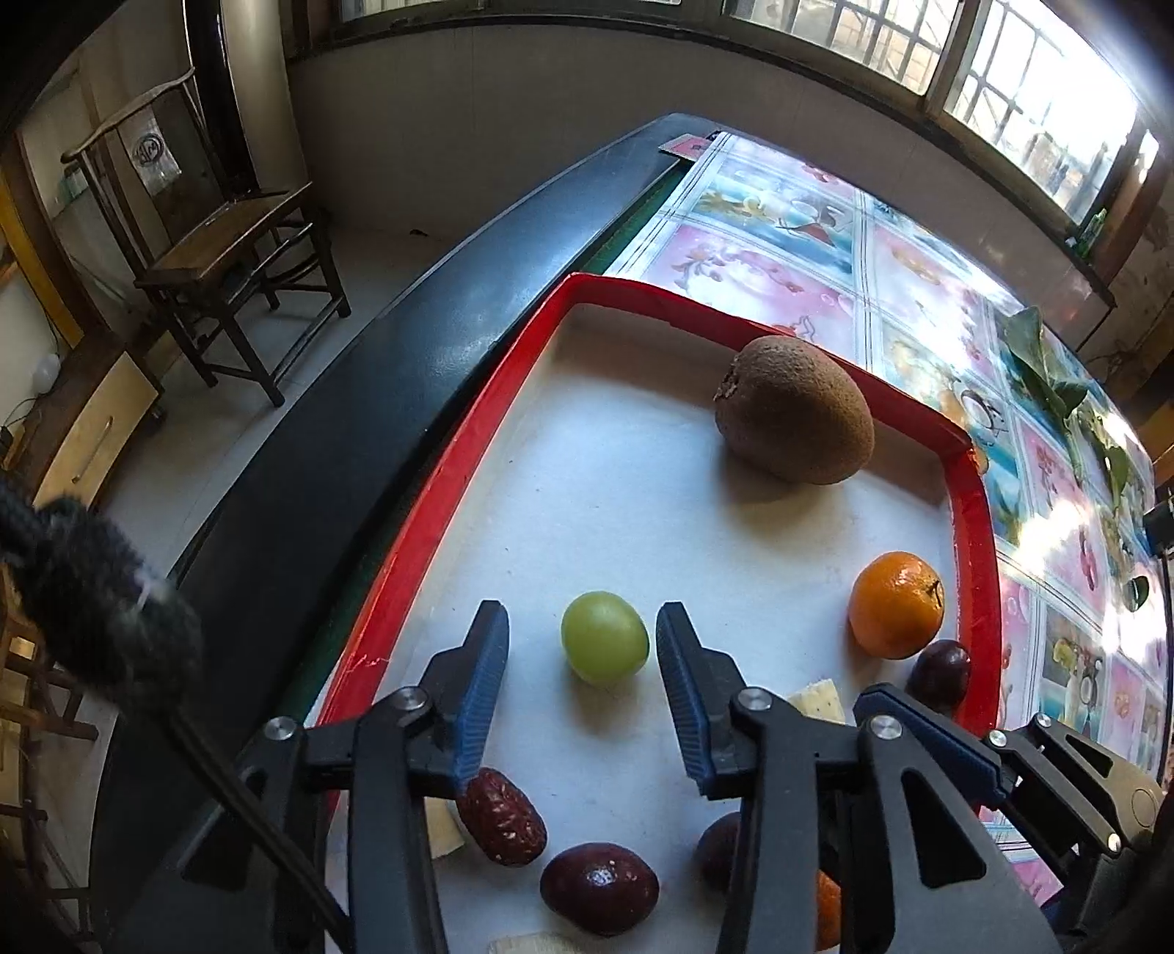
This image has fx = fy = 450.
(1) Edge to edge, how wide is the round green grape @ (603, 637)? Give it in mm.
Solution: 22 mm or so.
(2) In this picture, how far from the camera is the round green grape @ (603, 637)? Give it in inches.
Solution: 4.4 in from the camera.
